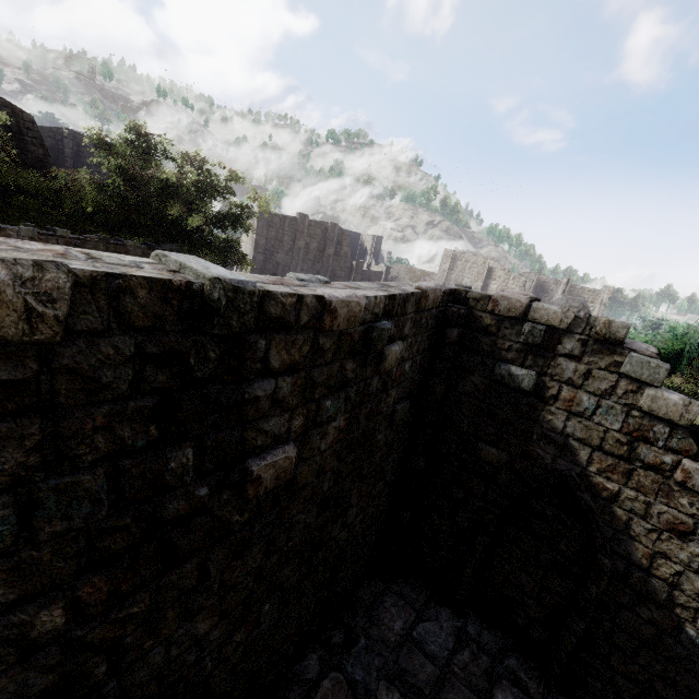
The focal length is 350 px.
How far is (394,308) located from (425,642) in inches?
276

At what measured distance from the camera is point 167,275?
208 centimetres

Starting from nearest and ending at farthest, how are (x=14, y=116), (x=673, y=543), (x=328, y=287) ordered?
(x=328, y=287), (x=673, y=543), (x=14, y=116)

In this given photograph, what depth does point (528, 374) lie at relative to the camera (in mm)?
6281

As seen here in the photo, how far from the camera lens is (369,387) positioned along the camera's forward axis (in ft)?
15.8

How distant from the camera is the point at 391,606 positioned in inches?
301

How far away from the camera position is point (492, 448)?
22.5 ft

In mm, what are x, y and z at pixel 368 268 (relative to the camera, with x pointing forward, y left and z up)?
(55781, -3051, 12987)

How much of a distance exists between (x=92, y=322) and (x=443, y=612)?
29.7 feet

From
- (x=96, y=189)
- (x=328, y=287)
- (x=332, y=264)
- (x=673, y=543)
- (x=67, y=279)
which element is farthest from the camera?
(x=332, y=264)

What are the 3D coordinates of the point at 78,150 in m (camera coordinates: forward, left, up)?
(32.94, 25.58, 18.78)

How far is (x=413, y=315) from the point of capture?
528 centimetres

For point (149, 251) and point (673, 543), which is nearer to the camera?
point (673, 543)

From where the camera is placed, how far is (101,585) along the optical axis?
2391 mm

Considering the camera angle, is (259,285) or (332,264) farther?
(332,264)

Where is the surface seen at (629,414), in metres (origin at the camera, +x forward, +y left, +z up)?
(5.64, -4.52, -1.05)

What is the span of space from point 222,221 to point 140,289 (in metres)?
27.0

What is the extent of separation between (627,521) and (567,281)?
51196 millimetres

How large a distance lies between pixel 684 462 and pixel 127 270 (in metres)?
7.49

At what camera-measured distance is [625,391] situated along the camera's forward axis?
222 inches

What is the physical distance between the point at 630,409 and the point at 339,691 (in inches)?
271

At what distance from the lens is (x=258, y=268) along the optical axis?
143ft
